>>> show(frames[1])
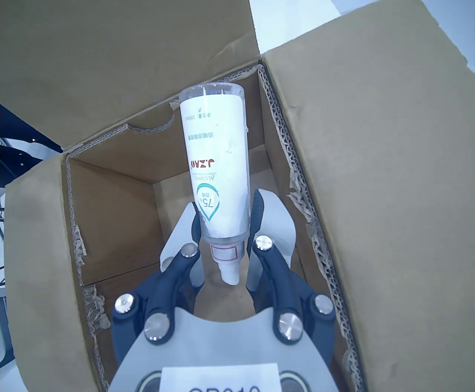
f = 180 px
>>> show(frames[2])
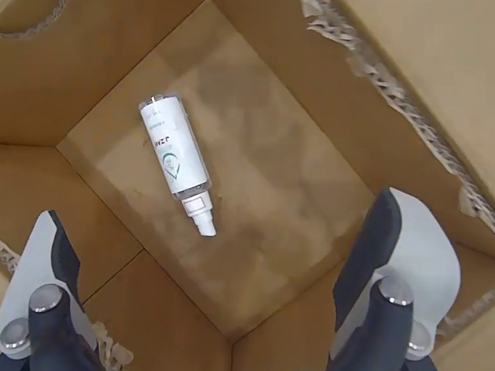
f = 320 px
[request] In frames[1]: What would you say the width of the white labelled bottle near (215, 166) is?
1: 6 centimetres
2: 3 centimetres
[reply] 2: 3 centimetres
